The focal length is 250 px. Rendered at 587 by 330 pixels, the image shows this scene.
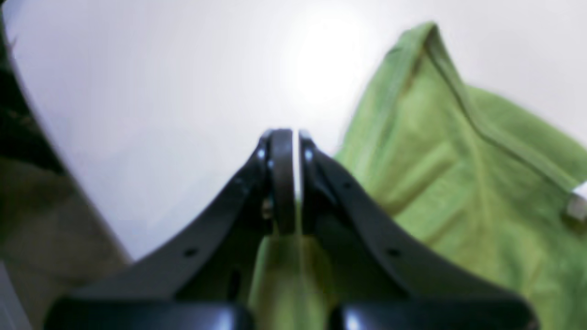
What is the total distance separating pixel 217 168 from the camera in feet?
0.56

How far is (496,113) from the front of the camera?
161 mm

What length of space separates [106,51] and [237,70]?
0.389 feet

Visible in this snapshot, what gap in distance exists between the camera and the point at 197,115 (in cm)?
18.2

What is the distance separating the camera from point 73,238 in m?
1.07

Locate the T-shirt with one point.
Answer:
[458,183]

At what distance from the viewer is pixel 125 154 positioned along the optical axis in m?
0.18

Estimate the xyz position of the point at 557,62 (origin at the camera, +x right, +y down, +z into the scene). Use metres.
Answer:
(0.170, -0.067, 0.159)

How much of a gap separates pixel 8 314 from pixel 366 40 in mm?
1712

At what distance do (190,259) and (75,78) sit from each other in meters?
0.24

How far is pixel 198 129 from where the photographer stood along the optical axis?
0.588 ft

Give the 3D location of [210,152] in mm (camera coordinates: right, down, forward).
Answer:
(-58, -9, 174)

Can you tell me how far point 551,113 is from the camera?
0.500 ft

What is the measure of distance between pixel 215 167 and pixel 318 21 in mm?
133

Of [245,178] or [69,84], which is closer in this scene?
[245,178]

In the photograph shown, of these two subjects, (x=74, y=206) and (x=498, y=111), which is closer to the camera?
(x=498, y=111)

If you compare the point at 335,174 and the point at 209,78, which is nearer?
the point at 335,174

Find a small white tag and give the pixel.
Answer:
(579, 192)

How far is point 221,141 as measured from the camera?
17.5 cm
